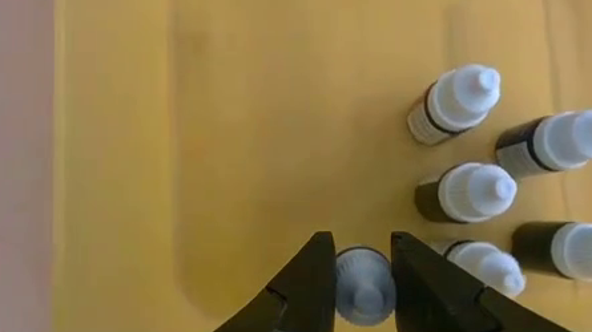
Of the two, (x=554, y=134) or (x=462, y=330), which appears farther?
(x=554, y=134)

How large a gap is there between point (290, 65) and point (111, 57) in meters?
0.06

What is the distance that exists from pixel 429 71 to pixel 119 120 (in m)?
0.11

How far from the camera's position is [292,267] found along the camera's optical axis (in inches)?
3.27

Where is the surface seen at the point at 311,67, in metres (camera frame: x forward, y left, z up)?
(0.162, -0.006, 0.036)

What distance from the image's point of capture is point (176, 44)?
0.16m

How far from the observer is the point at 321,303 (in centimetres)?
6.8

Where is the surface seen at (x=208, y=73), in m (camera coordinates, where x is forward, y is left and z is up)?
(0.159, 0.031, 0.033)

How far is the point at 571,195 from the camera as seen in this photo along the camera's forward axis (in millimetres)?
159

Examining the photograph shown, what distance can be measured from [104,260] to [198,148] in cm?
4.9

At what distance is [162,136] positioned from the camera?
0.509 feet

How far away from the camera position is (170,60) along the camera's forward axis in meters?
0.16

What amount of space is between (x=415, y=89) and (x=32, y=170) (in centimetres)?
13.7

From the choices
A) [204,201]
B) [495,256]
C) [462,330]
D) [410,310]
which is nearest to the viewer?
[462,330]

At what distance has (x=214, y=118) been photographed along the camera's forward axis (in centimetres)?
15.7

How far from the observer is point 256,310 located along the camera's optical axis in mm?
67

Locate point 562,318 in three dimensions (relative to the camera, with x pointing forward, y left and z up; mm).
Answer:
(152, -100, -57)

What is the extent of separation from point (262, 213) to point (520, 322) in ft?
0.34

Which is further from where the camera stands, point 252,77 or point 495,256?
point 252,77

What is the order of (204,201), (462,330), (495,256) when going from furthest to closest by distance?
(204,201) → (495,256) → (462,330)

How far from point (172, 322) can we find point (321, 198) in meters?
0.07

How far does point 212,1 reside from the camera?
16.3cm

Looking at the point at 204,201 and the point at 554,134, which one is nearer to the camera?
the point at 554,134
